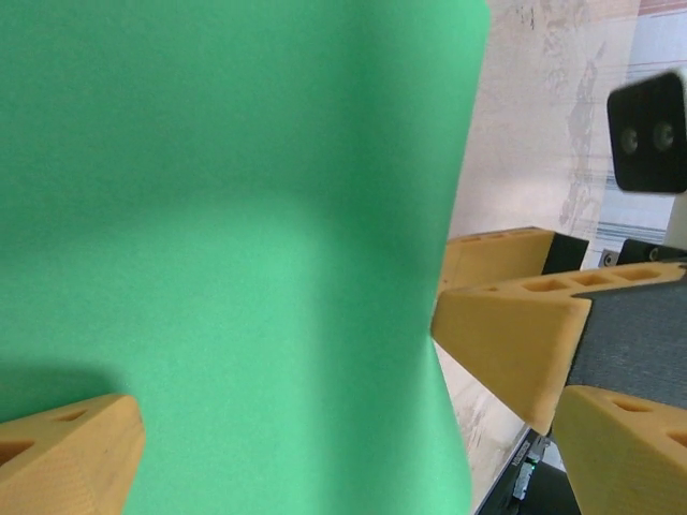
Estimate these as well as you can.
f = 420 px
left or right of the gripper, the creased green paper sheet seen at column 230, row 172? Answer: left
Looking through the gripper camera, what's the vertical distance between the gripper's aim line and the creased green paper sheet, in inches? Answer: 1.7 inches up
